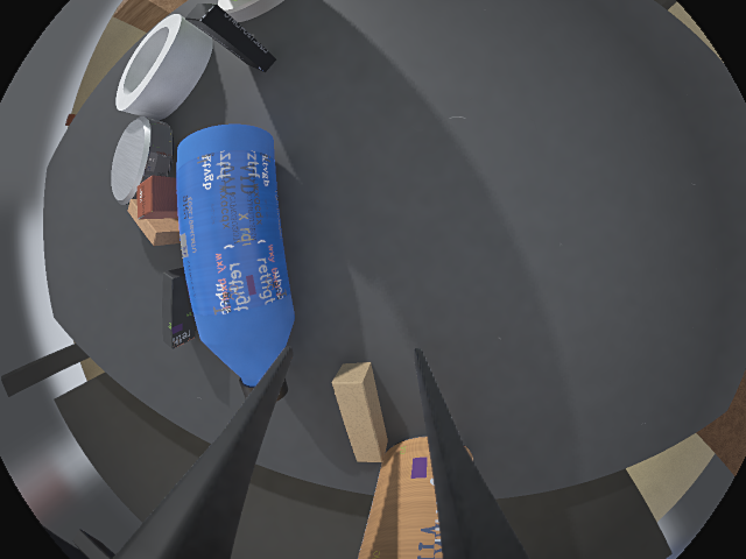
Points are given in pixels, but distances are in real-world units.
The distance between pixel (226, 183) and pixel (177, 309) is 12.4cm.
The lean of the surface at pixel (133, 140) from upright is 90°.
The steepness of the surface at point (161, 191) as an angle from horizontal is 90°.
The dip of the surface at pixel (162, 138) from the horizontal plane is 90°.
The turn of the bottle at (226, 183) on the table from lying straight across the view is 83°.
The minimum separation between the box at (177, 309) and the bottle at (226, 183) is 3.8cm.
